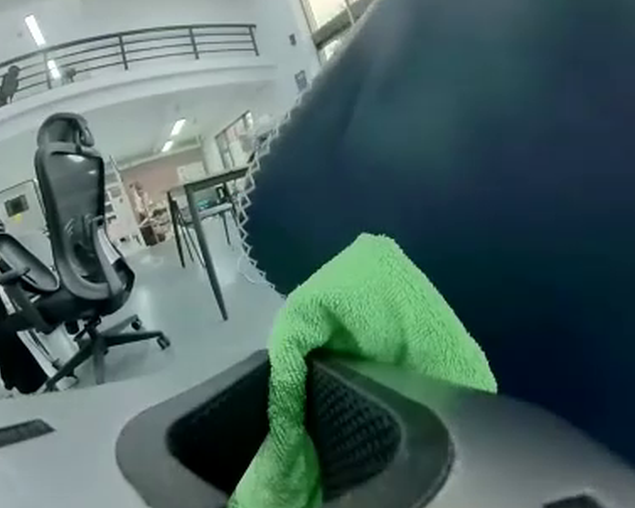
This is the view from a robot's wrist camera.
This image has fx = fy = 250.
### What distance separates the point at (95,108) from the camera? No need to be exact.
257 cm

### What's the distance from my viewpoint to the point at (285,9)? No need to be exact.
324 cm

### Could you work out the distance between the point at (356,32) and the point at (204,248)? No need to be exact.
123 cm

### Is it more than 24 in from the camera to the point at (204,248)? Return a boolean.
true

